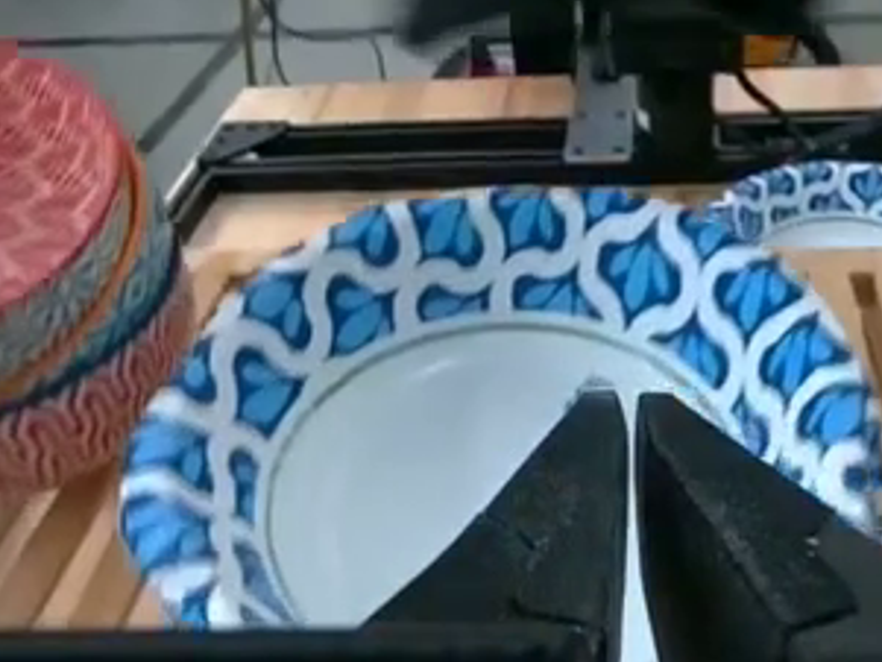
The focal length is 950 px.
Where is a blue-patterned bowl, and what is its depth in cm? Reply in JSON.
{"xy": [388, 370], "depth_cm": 29.6}
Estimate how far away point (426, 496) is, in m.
0.27
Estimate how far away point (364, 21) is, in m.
3.01
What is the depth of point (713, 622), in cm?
7.2
